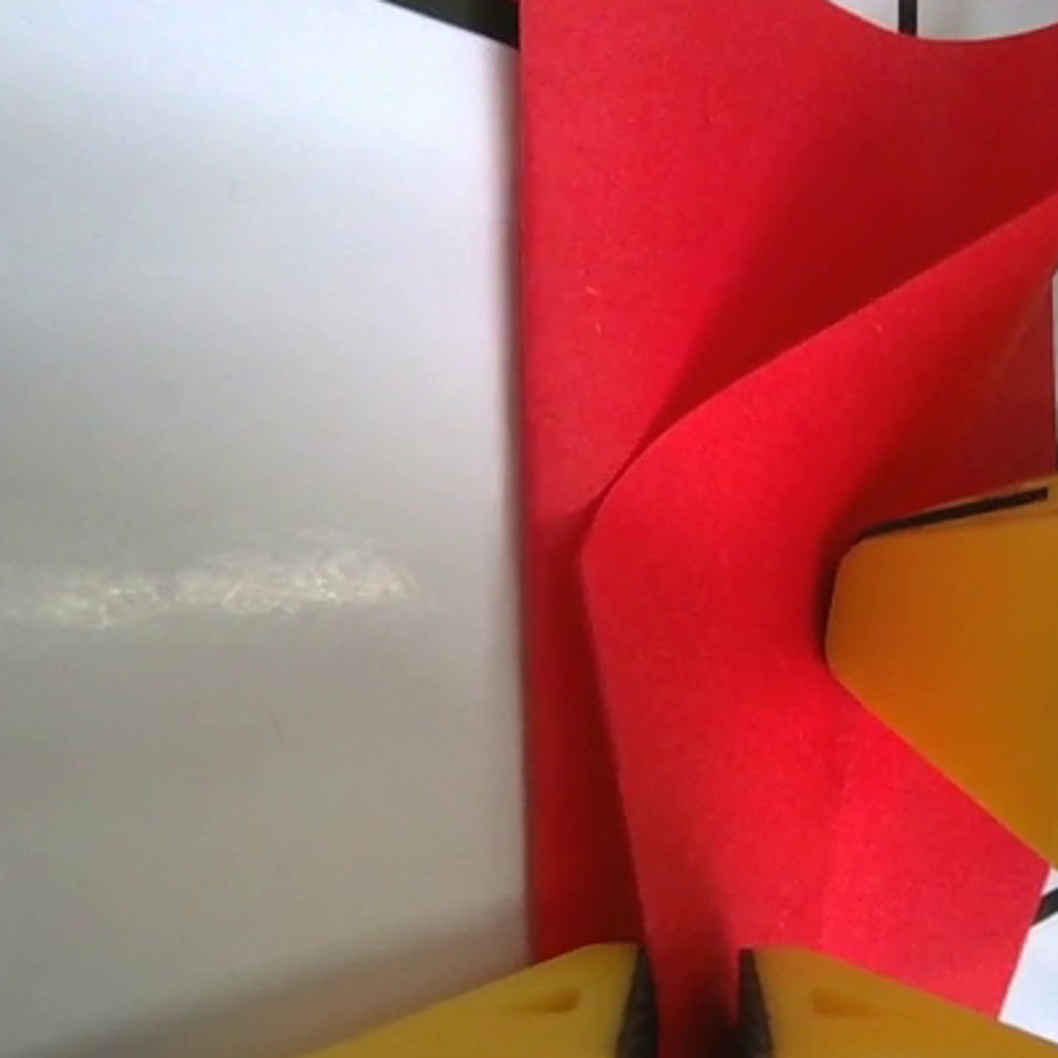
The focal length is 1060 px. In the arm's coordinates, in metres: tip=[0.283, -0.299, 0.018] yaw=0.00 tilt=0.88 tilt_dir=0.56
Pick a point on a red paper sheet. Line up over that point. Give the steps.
Red paper sheet: at (804, 216)
Going straight down, the gripper lands at: (674, 982)
Offset right in the image ≈ 0.022 m
Offset up in the image ≈ 0.075 m
Image right, in the arm's axes = (cos(yaw), sin(yaw)) = (cos(0.00), sin(0.00)) = (1.000, 0.000)
Image up, in the arm's axes = (-sin(yaw), cos(yaw)) = (0.000, 1.000)
Move = offset right · image right + offset up · image up = 0.022 · (1.000, 0.000) + 0.075 · (0.000, 1.000) = (0.022, 0.075) m
Target = tip + move = (0.283, -0.299) + (0.022, 0.075) = (0.305, -0.224) m
Length of the move = √(0.022² + 0.075²) = 0.078 m
Already lined up (within 0.02 m)? 0.078 ≥ 0.02, so no
